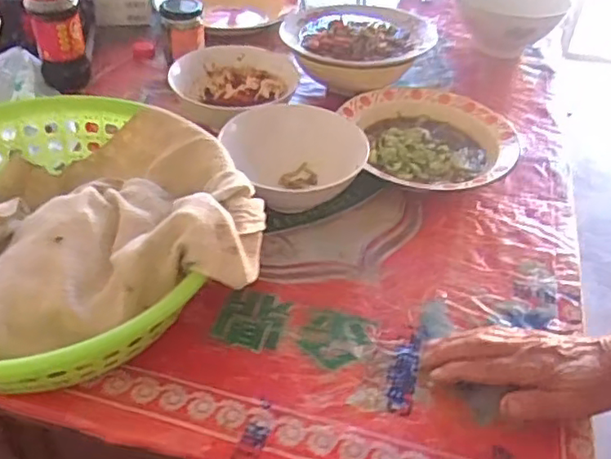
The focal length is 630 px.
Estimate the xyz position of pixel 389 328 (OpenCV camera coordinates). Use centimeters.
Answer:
(7.3, 8.7, 55.5)

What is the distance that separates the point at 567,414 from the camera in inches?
18.84

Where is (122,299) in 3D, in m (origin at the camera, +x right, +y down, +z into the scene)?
(-0.133, 0.051, 0.454)

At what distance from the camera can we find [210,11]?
3.450 feet

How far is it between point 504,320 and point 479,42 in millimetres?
546

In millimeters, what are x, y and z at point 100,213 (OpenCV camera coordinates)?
(-165, -13, 501)

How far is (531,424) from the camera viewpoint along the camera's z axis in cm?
48.8

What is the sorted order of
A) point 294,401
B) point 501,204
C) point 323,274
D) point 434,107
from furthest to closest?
1. point 434,107
2. point 501,204
3. point 323,274
4. point 294,401

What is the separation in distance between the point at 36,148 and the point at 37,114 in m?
0.04

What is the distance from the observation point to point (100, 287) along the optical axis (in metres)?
0.47

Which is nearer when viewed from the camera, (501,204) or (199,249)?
(199,249)

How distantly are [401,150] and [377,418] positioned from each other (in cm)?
33.7

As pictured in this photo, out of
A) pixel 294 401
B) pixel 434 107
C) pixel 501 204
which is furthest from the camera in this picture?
pixel 434 107

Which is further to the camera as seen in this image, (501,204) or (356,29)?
(356,29)

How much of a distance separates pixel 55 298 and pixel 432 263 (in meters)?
0.35

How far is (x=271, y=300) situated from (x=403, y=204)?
19.9 centimetres

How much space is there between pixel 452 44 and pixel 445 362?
0.63m

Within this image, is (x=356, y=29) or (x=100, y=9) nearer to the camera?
(x=356, y=29)

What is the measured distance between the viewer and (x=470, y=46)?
96.9 cm

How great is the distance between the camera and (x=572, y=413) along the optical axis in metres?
0.48

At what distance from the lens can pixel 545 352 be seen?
492 millimetres

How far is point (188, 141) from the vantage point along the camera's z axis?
0.57m

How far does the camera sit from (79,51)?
2.632ft
